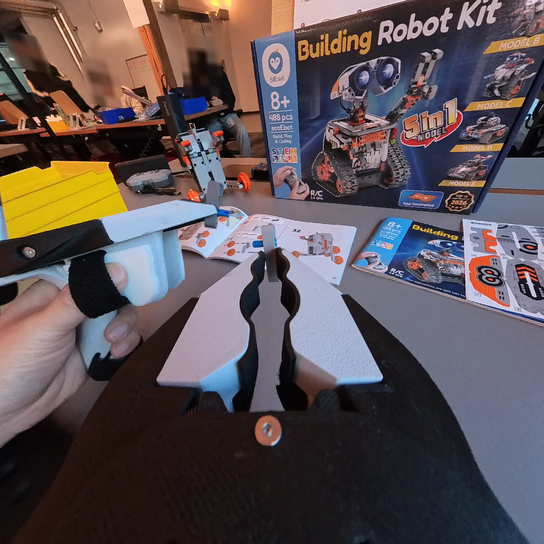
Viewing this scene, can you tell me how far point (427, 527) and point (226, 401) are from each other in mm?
55

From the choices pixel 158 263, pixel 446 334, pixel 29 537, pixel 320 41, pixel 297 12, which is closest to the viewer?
pixel 29 537

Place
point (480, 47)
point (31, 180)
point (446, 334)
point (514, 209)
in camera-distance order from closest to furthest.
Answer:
point (446, 334)
point (480, 47)
point (514, 209)
point (31, 180)

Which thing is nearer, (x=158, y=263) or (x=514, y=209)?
(x=158, y=263)

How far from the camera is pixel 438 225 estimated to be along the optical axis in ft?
1.034

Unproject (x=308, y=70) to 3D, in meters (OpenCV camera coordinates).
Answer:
(0.048, -0.265, 0.300)

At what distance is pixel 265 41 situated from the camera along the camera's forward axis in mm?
302

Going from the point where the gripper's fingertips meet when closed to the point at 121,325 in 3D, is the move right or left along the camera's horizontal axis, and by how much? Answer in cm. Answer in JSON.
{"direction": "left", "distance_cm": 10.9}

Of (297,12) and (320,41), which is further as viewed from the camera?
(297,12)

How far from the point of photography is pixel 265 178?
1.876 feet

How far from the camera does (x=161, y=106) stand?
0.622 meters

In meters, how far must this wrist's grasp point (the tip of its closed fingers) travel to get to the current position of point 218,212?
0.046

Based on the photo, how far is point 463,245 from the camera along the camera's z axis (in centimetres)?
27.3

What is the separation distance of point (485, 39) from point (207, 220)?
321 mm

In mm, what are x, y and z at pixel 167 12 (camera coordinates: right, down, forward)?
(-2048, -5102, 4489)

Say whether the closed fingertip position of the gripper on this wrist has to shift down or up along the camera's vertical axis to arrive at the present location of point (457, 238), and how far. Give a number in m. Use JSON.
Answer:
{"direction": "up", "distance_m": 0.028}

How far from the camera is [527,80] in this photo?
0.226 m

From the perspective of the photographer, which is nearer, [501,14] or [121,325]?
[121,325]

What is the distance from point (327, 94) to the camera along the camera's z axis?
1.005 feet

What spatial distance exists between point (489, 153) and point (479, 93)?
67mm

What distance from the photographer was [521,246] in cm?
25.9

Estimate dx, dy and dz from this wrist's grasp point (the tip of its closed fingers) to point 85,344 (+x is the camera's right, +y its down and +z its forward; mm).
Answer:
(-134, 66, 13)

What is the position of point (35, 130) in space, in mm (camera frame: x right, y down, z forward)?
(-2978, -1786, 2875)

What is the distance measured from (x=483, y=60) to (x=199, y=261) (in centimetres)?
38.4

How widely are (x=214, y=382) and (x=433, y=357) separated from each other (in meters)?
0.189

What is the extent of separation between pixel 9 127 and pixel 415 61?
6128 millimetres

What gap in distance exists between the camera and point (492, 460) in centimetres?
13.3
